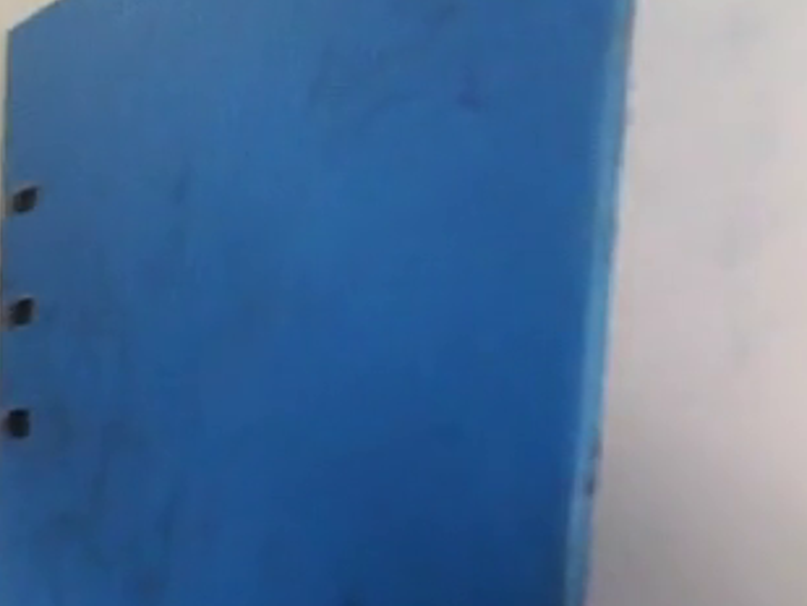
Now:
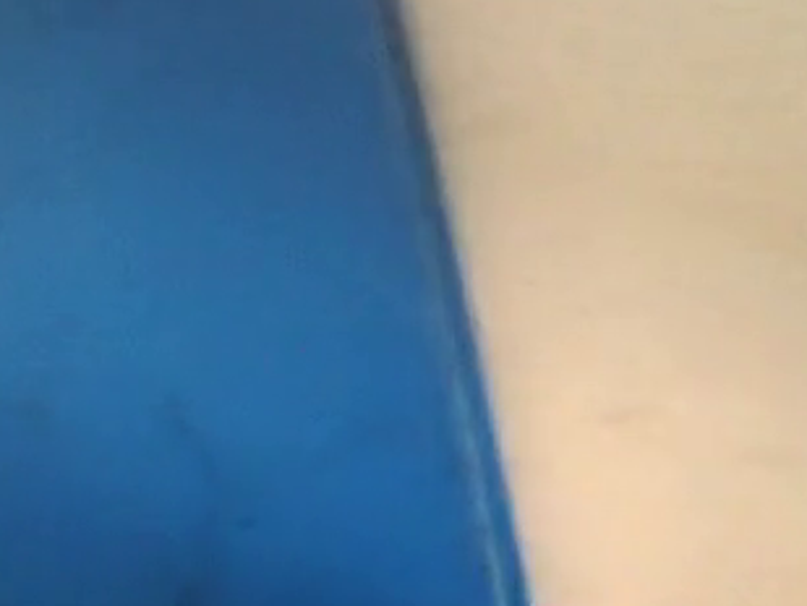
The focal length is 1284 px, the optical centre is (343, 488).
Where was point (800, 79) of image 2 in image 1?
out of view
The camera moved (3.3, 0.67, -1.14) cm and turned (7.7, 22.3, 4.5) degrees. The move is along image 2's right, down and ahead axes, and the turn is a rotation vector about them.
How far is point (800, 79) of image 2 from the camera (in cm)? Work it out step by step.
In image 1: out of view, so can't triangulate
Depth ≈ 13.0 cm
